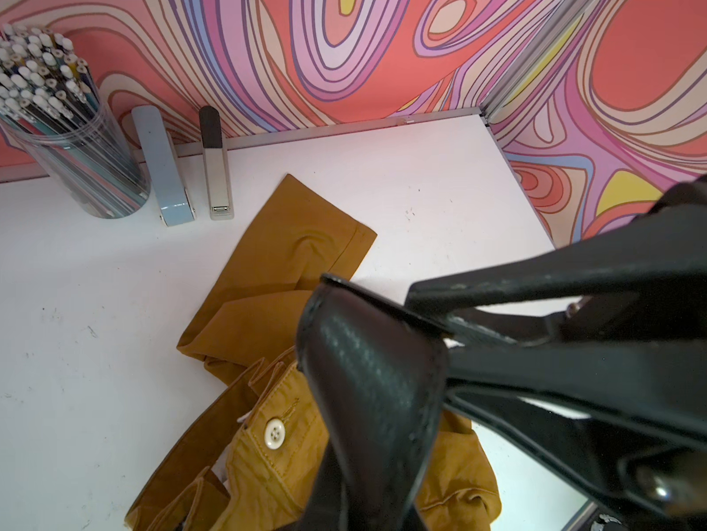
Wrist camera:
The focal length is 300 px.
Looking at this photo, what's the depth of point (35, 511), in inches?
11.8
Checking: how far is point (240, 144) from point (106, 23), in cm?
21.3
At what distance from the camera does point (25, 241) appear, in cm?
36.9
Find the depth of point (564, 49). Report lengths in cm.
59.6
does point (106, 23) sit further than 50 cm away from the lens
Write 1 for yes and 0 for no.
0
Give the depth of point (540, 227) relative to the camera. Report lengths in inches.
25.8
